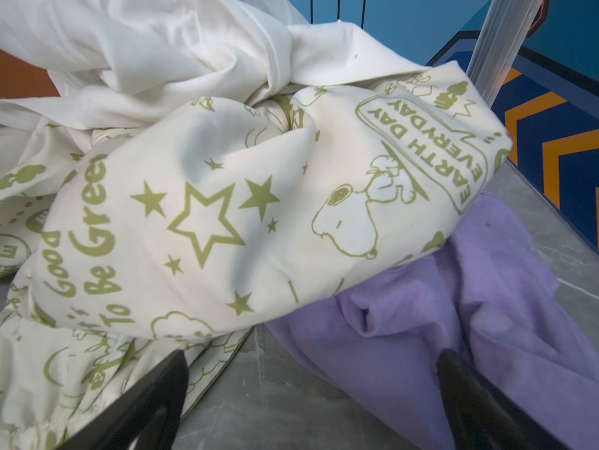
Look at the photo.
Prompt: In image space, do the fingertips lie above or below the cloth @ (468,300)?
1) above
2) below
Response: 2

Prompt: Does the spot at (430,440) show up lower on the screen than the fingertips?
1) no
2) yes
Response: 2

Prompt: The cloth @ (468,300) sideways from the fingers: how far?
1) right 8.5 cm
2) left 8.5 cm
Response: 1

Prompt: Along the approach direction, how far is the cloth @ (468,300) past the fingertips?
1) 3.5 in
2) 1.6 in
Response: 2

